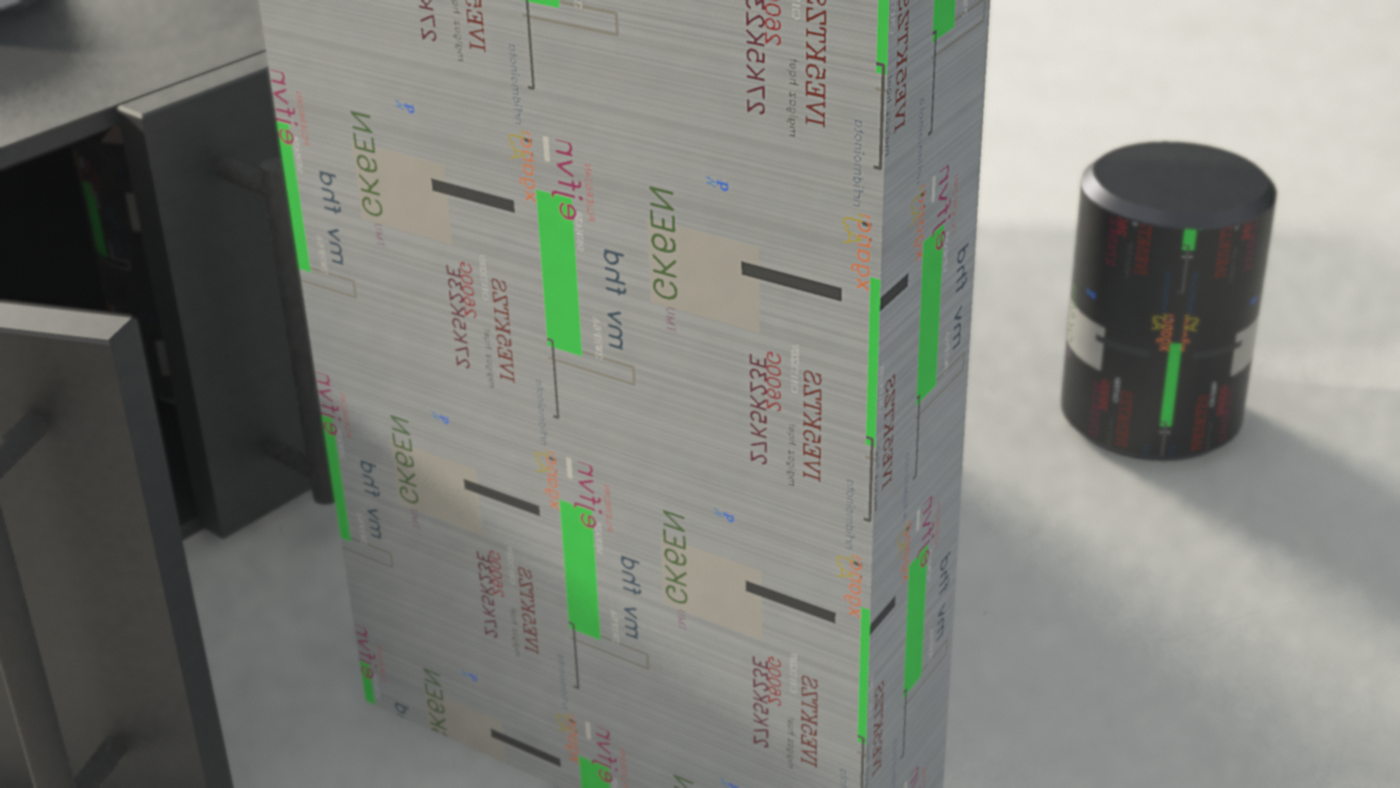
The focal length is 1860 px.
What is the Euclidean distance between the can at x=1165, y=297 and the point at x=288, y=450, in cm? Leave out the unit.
33.6
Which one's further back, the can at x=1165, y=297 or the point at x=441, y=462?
can at x=1165, y=297
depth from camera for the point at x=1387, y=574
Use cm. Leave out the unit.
67.7
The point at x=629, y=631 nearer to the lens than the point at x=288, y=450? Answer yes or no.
yes
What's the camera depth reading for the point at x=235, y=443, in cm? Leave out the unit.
69.7
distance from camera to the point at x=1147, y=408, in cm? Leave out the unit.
72.8
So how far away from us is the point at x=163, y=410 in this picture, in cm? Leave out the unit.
78.1
